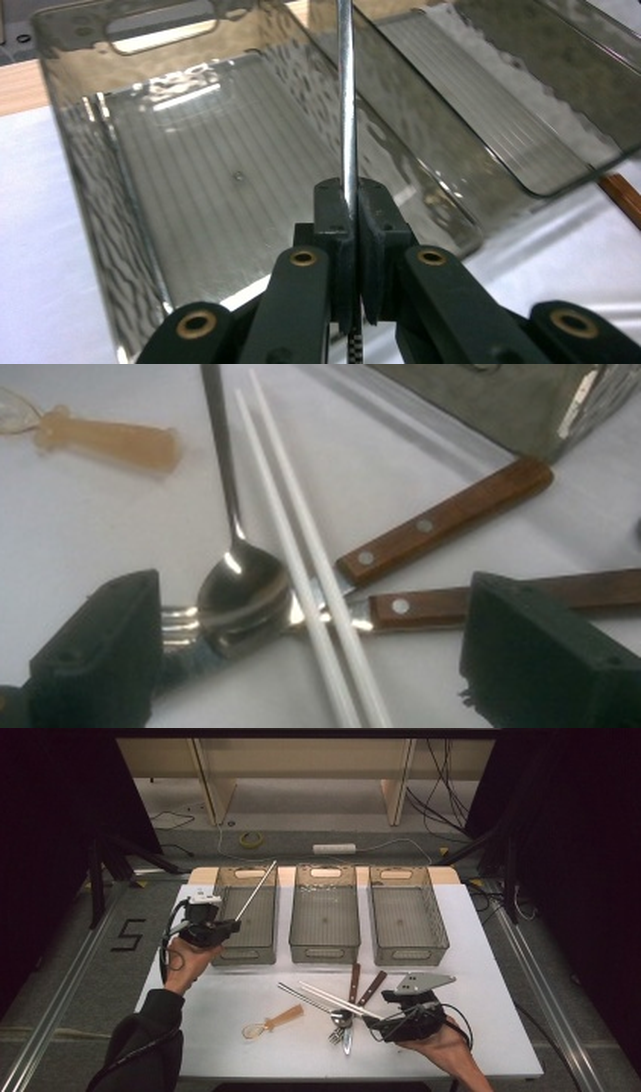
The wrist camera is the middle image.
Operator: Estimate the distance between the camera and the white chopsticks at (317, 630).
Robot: 17.9 centimetres
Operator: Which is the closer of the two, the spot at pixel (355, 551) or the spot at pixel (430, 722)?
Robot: The spot at pixel (430, 722)
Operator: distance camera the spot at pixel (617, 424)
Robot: 24.0 centimetres
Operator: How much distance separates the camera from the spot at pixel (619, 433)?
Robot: 23.6 centimetres
